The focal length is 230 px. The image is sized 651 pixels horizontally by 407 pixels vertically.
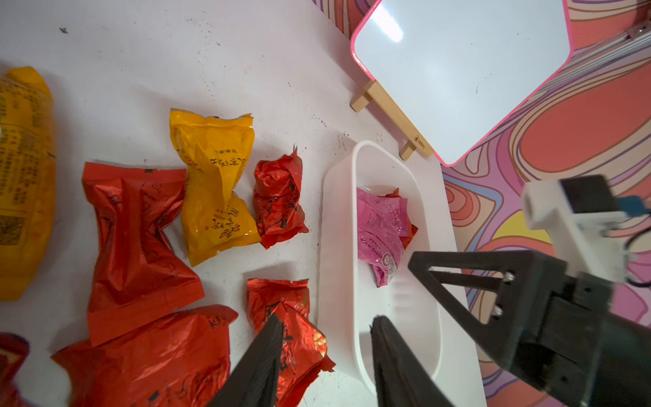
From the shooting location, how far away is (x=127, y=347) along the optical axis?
12.2cm

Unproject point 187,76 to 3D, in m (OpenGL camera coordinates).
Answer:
(-0.128, 0.107, -0.210)

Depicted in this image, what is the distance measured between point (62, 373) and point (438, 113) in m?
0.521

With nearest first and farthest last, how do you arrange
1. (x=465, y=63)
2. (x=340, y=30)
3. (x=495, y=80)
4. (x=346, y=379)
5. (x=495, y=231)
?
(x=346, y=379) → (x=465, y=63) → (x=495, y=80) → (x=340, y=30) → (x=495, y=231)

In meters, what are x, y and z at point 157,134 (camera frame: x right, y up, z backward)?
(-0.134, 0.049, -0.181)

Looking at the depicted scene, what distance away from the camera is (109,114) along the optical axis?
0.163 meters

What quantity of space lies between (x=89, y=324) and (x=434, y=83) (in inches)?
18.93

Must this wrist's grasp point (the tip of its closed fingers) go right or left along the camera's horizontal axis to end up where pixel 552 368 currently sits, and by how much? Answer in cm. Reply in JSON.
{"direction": "right", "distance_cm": 12.4}

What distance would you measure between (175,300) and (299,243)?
125 mm

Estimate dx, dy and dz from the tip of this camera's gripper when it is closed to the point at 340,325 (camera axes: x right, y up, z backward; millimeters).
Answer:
(13, -55, -109)

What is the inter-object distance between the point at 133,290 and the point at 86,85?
0.138 m

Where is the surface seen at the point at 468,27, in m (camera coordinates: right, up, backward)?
(0.219, 0.249, -0.350)

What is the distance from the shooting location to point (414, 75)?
37.6cm

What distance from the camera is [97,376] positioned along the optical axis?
116mm

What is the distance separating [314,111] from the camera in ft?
1.066

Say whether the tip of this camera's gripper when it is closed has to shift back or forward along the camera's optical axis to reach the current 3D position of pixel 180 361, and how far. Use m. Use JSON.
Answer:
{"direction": "forward", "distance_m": 0.036}

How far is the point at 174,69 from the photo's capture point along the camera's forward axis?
20.3cm

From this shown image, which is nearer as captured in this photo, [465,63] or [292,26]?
[292,26]

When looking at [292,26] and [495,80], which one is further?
[495,80]

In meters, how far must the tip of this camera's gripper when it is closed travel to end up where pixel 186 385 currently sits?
0.099

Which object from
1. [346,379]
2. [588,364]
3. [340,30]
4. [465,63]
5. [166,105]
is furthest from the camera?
[340,30]

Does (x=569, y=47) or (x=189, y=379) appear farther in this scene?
(x=569, y=47)

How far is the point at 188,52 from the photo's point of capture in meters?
0.216

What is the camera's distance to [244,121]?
173mm

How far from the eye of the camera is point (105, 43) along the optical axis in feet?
0.564

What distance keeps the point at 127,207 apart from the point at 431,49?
425 millimetres

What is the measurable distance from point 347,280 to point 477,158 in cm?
64.1
